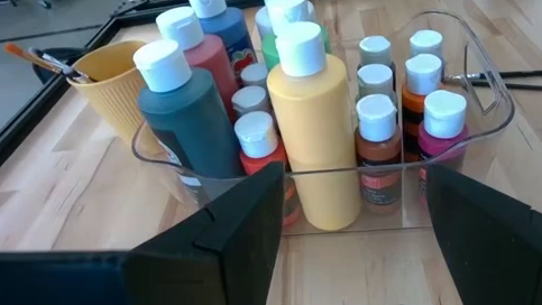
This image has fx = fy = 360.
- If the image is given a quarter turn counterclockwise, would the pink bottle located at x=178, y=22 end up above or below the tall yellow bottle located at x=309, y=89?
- below
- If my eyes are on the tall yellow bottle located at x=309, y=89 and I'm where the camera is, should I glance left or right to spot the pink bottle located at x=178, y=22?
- left
